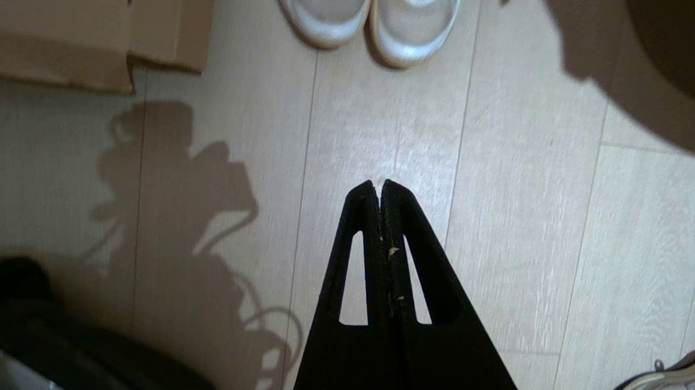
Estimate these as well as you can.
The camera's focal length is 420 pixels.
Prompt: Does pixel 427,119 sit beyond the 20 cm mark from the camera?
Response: yes

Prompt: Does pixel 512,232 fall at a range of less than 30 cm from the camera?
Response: no

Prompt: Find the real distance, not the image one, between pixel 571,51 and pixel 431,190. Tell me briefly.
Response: I'd say 27.3 cm.

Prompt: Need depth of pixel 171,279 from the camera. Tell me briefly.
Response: Looks like 55.5 cm.

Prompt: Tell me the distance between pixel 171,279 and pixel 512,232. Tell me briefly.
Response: Close to 47.9 cm.

